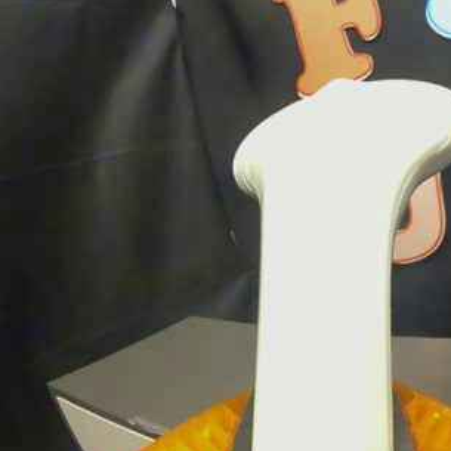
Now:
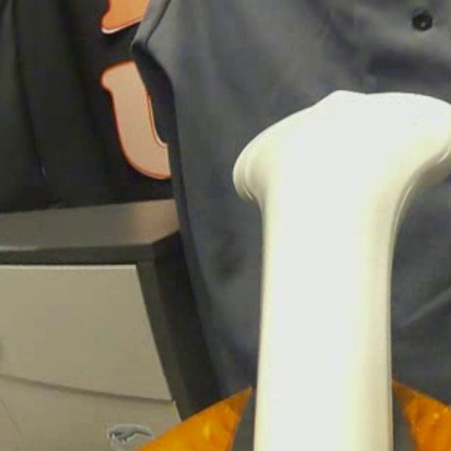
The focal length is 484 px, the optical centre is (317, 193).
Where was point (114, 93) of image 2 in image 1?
hidden
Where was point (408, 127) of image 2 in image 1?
moved
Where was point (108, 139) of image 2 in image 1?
hidden
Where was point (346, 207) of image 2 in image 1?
moved
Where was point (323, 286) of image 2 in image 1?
moved
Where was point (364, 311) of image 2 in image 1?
moved
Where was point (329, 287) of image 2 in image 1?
moved
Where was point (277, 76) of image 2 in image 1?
out of view
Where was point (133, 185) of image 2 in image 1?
hidden
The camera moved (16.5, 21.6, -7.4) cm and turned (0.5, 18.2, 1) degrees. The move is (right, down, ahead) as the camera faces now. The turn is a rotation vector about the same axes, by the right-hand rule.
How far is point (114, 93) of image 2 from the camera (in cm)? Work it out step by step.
In image 1: hidden, so can't triangulate
Depth ~ 105.7 cm
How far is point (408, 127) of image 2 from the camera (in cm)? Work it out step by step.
In image 1: it moved, so can't triangulate
Depth ~ 16.3 cm
